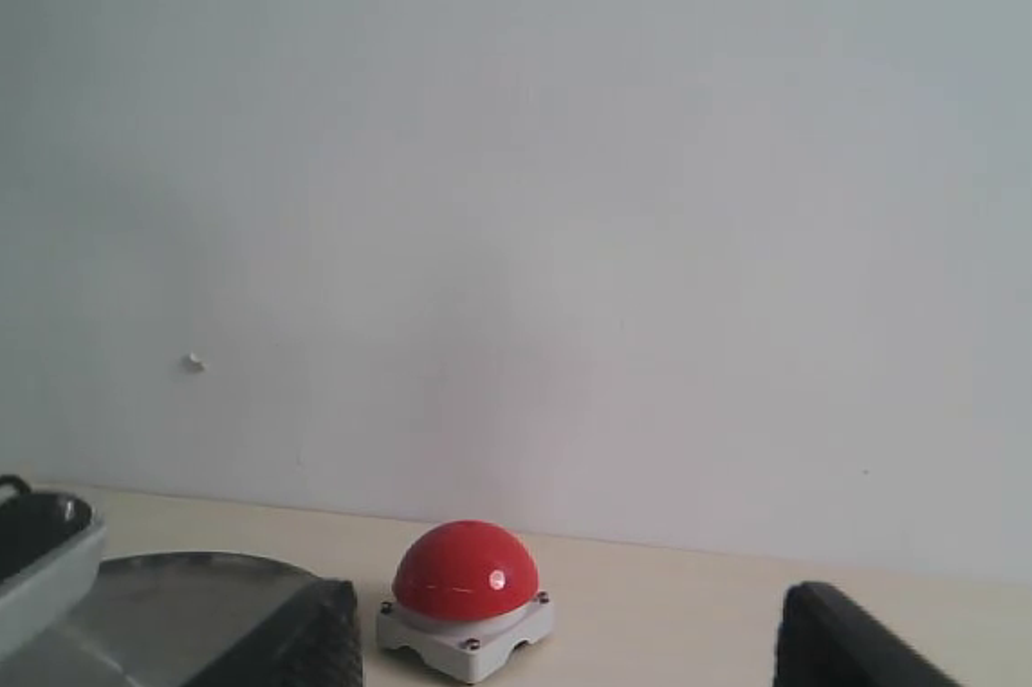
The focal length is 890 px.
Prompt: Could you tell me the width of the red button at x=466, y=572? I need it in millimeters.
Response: ~85 mm

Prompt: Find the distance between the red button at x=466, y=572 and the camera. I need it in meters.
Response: ~0.526 m

